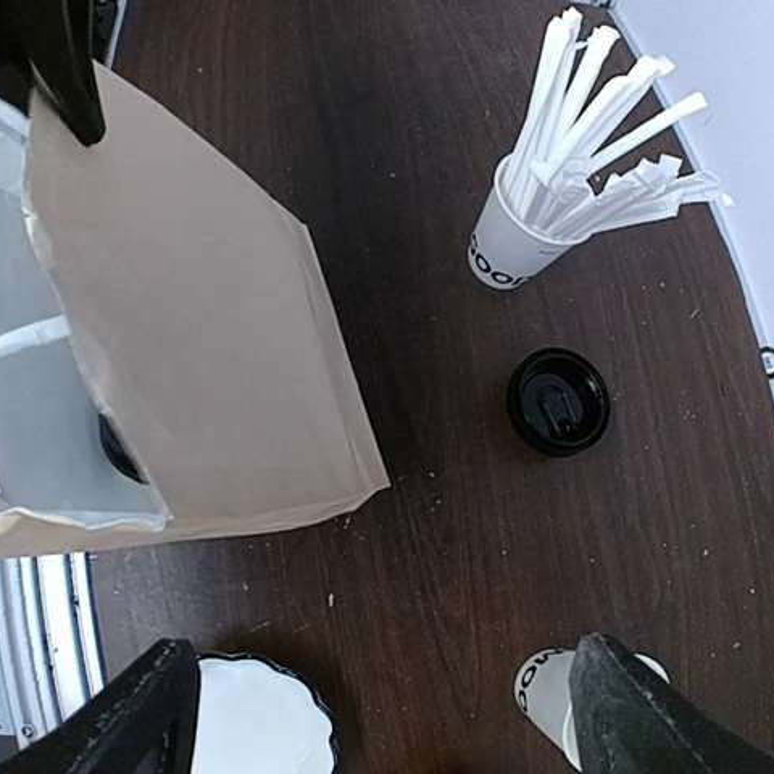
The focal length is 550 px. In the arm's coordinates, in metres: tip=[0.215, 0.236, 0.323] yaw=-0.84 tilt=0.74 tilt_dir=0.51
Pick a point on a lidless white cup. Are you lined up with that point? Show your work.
Lidless white cup: at (510, 250)
Spot straight below the gripper: (301, 583)
Offset right in the image ~ 0.152 m
Offset up in the image ~ 0.247 m
Image right, in the arm's axes = (cos(yaw), sin(yaw)) = (cos(-0.84), sin(-0.84)) = (0.667, -0.745)
Image up, in the arm's axes = (-sin(yaw), cos(yaw)) = (0.745, 0.667)
Move = offset right * image right + offset up * image up = 0.152 * (0.667, -0.745) + 0.247 * (0.745, 0.667) = (0.285, 0.052) m
Goal = tip + move = (0.215, 0.236) + (0.285, 0.052) = (0.500, 0.288) m
Distance to move = sqrt(0.285**2 + 0.052**2) = 0.290 m
Lined up (within 0.02 m)? 0.290 >= 0.02, so no
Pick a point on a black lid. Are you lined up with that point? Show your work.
Black lid: at (557, 395)
Spot straight below the gripper: (301, 583)
Offset right in the image ~ 0.209 m
Offset up in the image ~ 0.147 m
Image right, in the arm's axes = (cos(yaw), sin(yaw)) = (cos(-0.84), sin(-0.84)) = (0.667, -0.745)
Image up, in the arm's axes = (-sin(yaw), cos(yaw)) = (0.745, 0.667)
Move = offset right * image right + offset up * image up = 0.209 * (0.667, -0.745) + 0.147 * (0.745, 0.667) = (0.249, -0.058) m
Goal = tip + move = (0.215, 0.236) + (0.249, -0.058) = (0.464, 0.178) m
Distance to move = sqrt(0.249**2 + (-0.058)**2) = 0.256 m
Lined up (within 0.02 m)? 0.256 >= 0.02, so no
